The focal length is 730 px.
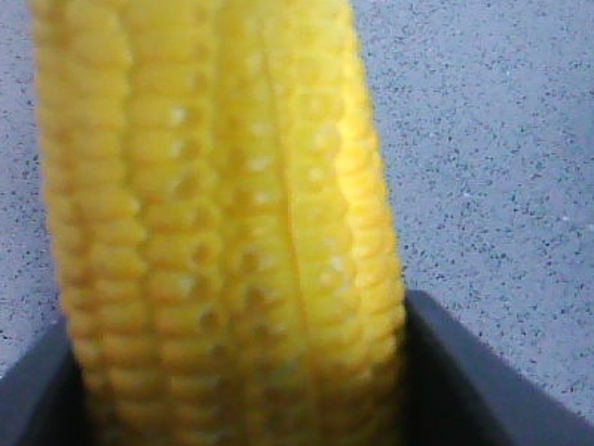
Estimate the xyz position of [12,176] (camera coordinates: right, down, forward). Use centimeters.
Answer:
(-15.3, -2.5, 38.5)

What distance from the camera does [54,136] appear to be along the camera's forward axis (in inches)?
3.46

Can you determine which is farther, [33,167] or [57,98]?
[33,167]

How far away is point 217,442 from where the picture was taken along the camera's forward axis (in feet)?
0.309

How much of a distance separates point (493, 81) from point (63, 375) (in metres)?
0.387

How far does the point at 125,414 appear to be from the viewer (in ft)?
0.312

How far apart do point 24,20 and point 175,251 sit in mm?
376

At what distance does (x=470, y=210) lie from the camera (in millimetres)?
411

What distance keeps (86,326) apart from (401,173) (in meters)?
0.332

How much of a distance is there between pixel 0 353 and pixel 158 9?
317 mm

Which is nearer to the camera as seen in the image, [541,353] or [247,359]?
[247,359]

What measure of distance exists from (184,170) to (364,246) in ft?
0.086

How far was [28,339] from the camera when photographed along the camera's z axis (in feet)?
1.187

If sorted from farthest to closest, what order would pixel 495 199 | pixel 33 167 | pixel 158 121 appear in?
pixel 495 199 > pixel 33 167 > pixel 158 121

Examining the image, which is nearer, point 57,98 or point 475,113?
point 57,98

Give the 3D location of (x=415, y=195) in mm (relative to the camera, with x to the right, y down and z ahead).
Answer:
(65, -15, 409)

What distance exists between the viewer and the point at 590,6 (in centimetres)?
46.1

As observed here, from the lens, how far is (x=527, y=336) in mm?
393

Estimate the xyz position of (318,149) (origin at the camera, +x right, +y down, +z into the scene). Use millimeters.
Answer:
(3, -9, 91)

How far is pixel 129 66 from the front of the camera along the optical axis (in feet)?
0.274

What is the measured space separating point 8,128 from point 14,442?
0.347 m

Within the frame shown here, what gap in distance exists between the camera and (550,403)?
0.088 meters

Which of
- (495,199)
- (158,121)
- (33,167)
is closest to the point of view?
(158,121)
